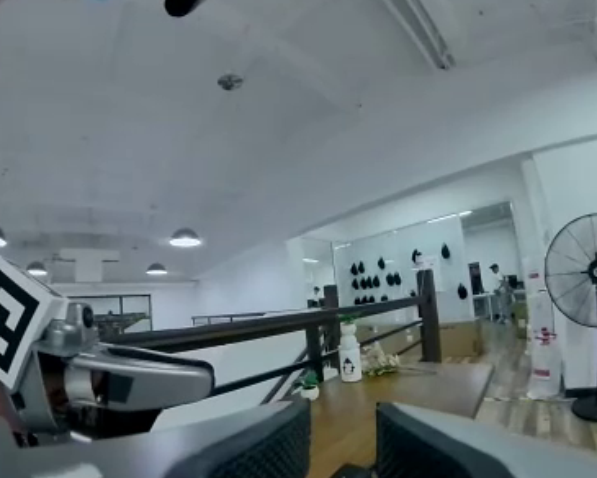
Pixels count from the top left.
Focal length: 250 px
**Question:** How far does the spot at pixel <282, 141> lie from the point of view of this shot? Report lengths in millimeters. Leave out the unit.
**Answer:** 3600

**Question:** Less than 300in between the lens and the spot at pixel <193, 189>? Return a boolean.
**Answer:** true

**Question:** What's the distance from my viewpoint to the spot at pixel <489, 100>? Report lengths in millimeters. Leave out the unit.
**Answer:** 1837

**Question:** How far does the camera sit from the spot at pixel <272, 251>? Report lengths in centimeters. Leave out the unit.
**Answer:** 421.8

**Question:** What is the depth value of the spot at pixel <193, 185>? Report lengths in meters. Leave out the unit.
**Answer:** 4.192

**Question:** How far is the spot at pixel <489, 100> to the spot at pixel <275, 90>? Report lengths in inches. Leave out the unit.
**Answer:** 88.7

